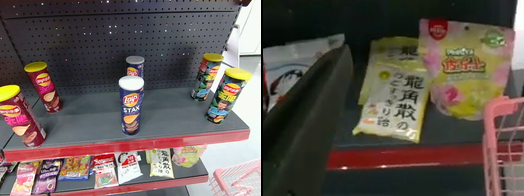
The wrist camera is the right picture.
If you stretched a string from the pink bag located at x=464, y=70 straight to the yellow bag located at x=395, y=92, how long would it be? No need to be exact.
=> 17 centimetres.
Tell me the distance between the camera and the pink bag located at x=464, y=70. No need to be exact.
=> 64 centimetres.
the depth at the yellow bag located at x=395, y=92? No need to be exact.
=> 76 centimetres.
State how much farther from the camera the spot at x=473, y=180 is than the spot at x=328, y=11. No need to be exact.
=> 18 centimetres.
